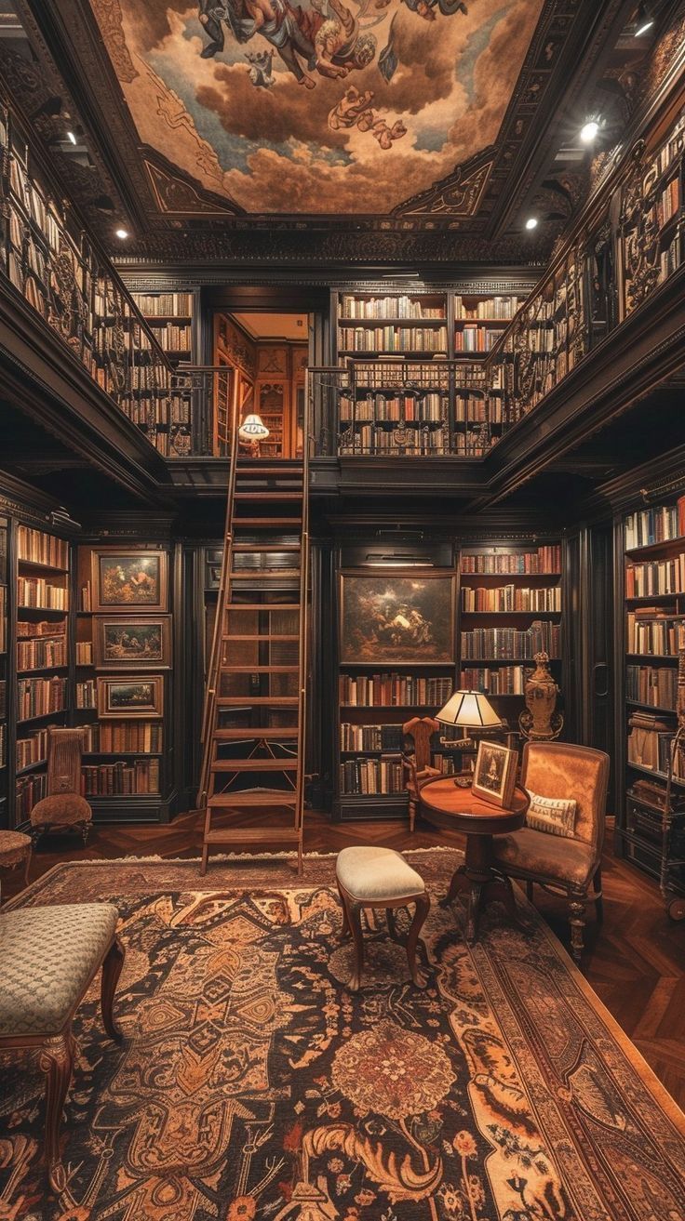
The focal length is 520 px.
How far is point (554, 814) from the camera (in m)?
2.90
